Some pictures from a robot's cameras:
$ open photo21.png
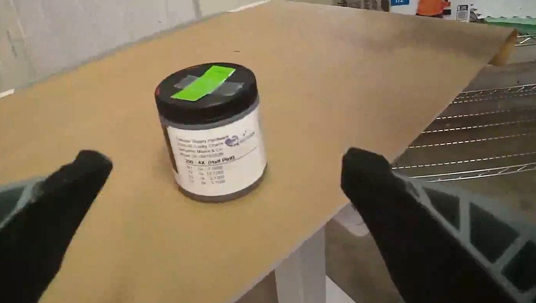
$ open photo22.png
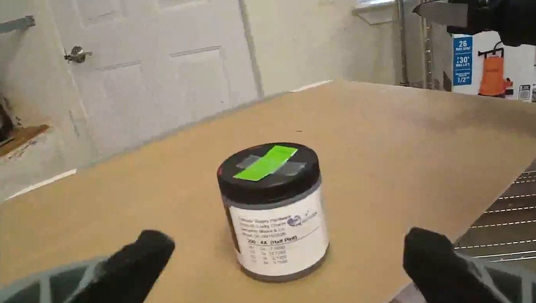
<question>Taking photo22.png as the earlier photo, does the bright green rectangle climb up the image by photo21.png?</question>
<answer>Yes.</answer>
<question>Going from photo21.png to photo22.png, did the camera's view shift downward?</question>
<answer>No.</answer>
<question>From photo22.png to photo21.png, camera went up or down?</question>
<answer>Down.</answer>
